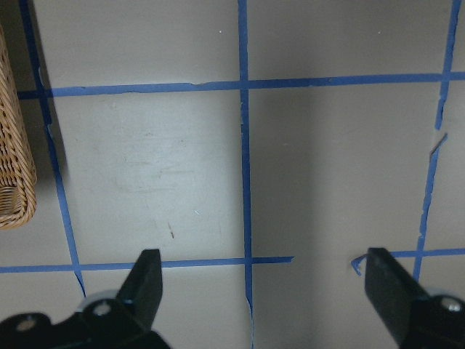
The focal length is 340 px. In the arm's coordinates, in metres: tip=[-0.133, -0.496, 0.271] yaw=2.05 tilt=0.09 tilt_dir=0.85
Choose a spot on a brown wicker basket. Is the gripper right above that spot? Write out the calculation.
Brown wicker basket: pixel (18, 178)
Spot straight below the gripper: (245, 142)
Offset right in the image ≈ -0.249 m
Offset up in the image ≈ -0.021 m
Image right, in the arm's axes = (cos(yaw), sin(yaw)) = (cos(2.05), sin(2.05)) = (-0.461, 0.887)
Image up, in the arm's axes = (-sin(yaw), cos(yaw)) = (-0.887, -0.461)
Move = offset right × image right + offset up × image up = -0.249 × (-0.461, 0.887) + (-0.021) × (-0.887, -0.461) = (0.133, -0.211) m
New position = tip + move = (-0.133, -0.496) + (0.133, -0.211) = (0.000, -0.707) m
Distance to move = √(0.133² + (-0.211)²) = 0.249 m
Lined up (within 0.02 m)? 0.249 ≥ 0.02, so no
